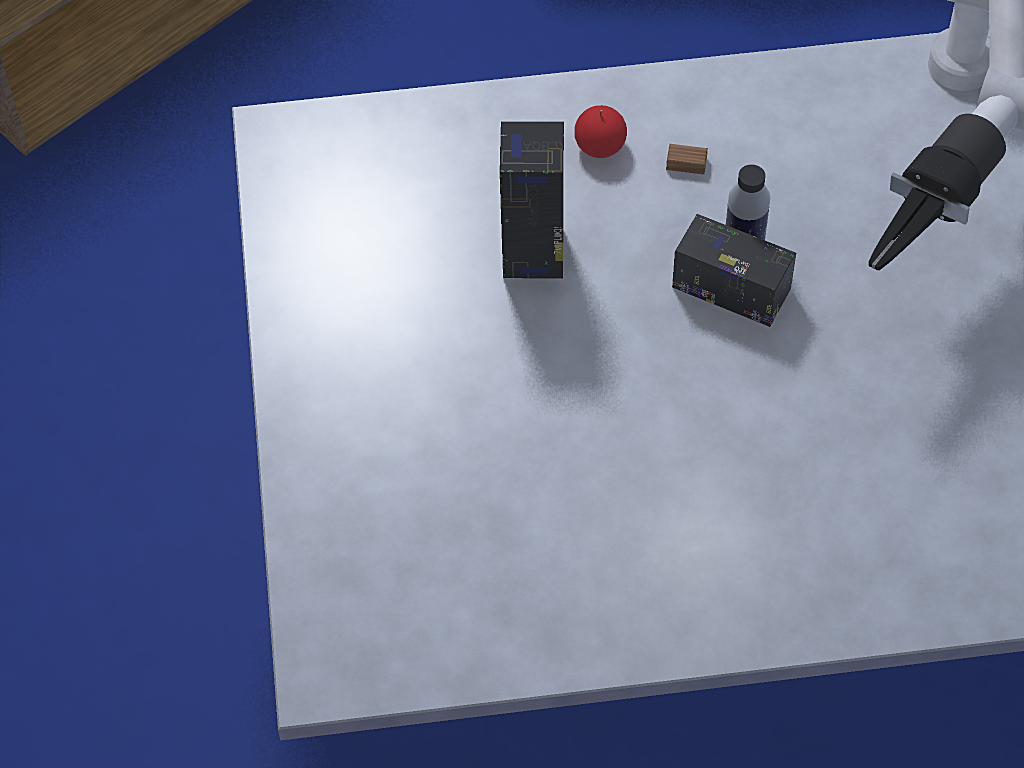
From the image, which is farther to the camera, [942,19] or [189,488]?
[942,19]

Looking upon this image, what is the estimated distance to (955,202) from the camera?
247.0cm

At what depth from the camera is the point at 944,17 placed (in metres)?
3.752

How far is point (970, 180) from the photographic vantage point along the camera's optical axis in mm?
2474

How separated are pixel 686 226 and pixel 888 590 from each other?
517 mm

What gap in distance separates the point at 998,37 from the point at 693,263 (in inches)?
16.76

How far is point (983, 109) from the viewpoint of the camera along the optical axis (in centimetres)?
253.9

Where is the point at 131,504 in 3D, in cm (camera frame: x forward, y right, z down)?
(328.1, -54.6, 17.3)

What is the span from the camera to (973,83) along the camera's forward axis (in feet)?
9.061

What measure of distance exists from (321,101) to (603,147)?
1.174ft

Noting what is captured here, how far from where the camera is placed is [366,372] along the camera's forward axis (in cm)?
257.1

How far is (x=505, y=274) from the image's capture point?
263.1cm

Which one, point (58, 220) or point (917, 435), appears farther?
point (58, 220)

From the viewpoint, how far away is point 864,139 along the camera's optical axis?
273.9 cm

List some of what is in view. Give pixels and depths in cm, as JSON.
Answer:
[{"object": "box", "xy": [532, 199], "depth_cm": 251.0}]

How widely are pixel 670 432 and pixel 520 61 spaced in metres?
1.336

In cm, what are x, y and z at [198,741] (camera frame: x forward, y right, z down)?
(308.2, -42.2, 48.2)
